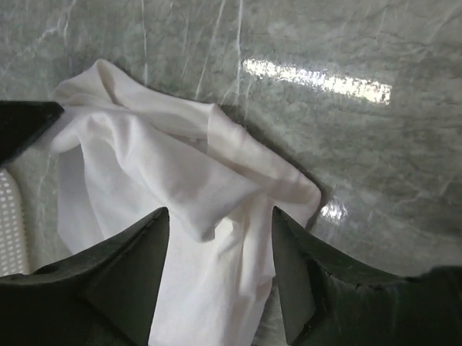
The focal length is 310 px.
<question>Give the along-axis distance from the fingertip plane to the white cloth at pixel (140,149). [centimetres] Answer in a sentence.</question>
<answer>Moving straight along its axis, the tool tip reaches the level of the white cloth at pixel (140,149) after 6 centimetres.</answer>
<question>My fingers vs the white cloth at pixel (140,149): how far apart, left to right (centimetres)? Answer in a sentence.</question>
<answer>The side offset from the fingertips to the white cloth at pixel (140,149) works out to 5 centimetres to the left.</answer>
